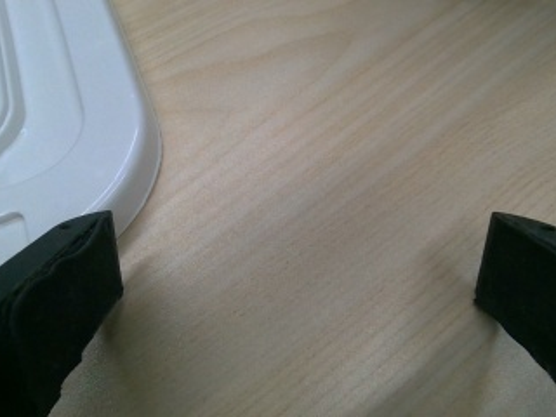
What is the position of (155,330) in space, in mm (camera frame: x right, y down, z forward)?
(-31, 31, 93)

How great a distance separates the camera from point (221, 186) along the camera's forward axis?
112 mm

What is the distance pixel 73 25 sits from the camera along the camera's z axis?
0.124 meters

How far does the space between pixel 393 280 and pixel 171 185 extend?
6.9 cm

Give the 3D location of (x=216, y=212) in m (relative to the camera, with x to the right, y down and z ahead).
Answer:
(-0.018, 0.001, 0.108)

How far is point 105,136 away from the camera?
0.103m

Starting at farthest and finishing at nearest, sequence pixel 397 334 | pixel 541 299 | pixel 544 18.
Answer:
pixel 544 18 → pixel 397 334 → pixel 541 299

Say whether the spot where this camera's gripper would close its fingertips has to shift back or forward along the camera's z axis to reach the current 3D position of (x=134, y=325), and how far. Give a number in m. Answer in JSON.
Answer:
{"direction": "back", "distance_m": 0.020}

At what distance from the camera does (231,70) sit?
132mm

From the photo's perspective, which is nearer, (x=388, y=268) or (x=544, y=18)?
(x=388, y=268)

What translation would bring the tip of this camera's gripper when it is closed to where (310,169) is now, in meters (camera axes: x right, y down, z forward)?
(0.004, -0.019, 0.002)

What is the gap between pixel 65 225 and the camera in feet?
0.246

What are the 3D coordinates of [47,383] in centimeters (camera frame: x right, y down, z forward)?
(-3.8, 2.9, 6.0)

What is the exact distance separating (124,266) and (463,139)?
110mm

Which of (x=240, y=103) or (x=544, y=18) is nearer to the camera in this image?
(x=240, y=103)

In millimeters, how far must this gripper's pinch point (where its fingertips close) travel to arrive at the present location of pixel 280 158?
24

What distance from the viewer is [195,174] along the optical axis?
0.372ft

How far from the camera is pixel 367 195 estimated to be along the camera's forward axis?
112 millimetres

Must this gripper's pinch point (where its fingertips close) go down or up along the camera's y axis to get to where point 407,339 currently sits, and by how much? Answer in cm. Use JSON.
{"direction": "down", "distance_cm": 2.5}

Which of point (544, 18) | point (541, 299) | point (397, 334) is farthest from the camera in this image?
point (544, 18)

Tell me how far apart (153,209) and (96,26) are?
0.222 feet

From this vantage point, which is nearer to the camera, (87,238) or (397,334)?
(87,238)

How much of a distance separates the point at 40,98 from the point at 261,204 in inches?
3.06

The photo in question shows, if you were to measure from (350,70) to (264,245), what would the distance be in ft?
0.236

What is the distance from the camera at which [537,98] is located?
5.15 inches

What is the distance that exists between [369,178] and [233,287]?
0.170 ft

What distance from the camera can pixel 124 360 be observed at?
9.0cm
